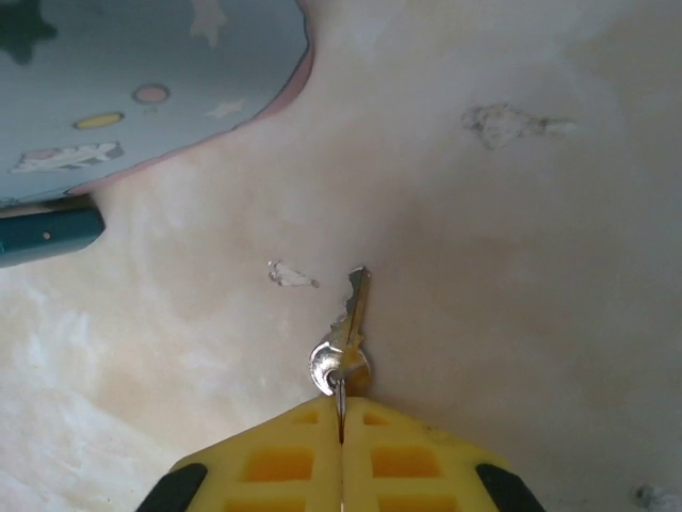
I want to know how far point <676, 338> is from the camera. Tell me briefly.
I'd estimate 6.6 cm.
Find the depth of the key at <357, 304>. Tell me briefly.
The key at <357, 304> sits about 8.8 cm away.
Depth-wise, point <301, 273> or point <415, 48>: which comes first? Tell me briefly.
It looks like point <415, 48> is nearer.
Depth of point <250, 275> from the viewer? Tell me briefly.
About 9.7 cm.
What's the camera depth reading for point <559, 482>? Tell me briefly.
Depth: 8.0 cm.
